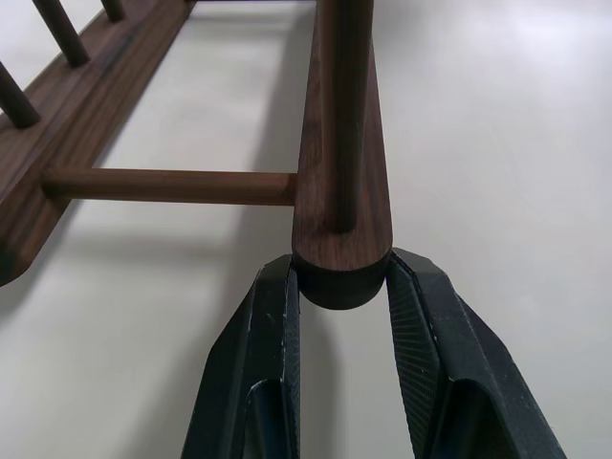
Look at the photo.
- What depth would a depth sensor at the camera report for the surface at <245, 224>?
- About 5.5 in
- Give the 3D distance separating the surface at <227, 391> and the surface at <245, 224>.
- About 3.3 in
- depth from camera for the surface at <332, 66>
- About 2.5 in
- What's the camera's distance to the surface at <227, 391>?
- About 2.4 in
